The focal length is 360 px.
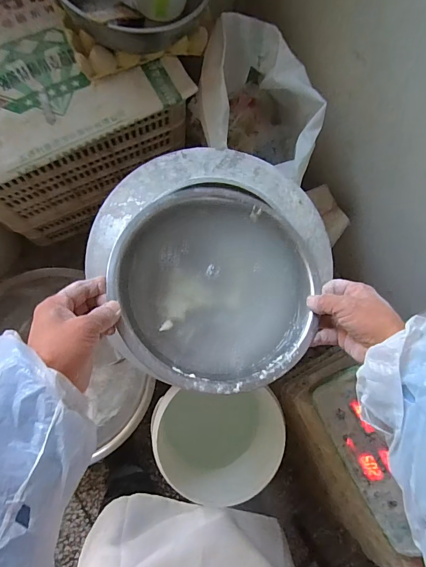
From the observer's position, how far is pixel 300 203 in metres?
0.557

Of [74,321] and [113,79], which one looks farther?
[113,79]

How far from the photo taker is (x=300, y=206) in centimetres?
55.5

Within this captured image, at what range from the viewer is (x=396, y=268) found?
86.8 cm

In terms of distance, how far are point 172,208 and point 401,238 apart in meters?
0.604

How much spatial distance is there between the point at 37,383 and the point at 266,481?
741 mm

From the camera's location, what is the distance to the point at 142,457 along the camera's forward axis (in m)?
1.166

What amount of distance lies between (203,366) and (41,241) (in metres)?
0.901

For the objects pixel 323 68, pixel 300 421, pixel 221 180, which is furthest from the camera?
pixel 300 421

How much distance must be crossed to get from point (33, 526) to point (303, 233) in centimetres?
46.3

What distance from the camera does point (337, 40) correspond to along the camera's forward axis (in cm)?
73.9

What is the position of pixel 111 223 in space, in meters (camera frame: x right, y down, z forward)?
(-0.148, -0.088, 0.530)

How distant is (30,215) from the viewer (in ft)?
3.065

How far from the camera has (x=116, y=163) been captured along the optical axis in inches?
34.44

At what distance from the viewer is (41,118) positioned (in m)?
0.710

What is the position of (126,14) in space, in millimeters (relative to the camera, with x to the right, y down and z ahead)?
(-157, -486, 663)

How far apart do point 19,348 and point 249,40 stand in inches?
30.32

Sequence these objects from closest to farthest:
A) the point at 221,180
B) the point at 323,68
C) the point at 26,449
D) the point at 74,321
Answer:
1. the point at 26,449
2. the point at 74,321
3. the point at 221,180
4. the point at 323,68

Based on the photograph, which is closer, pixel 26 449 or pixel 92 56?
pixel 26 449

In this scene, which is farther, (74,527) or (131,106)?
(74,527)

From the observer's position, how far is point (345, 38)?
719mm

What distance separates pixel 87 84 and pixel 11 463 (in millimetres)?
713

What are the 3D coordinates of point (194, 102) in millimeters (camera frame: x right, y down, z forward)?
(-42, -408, 823)
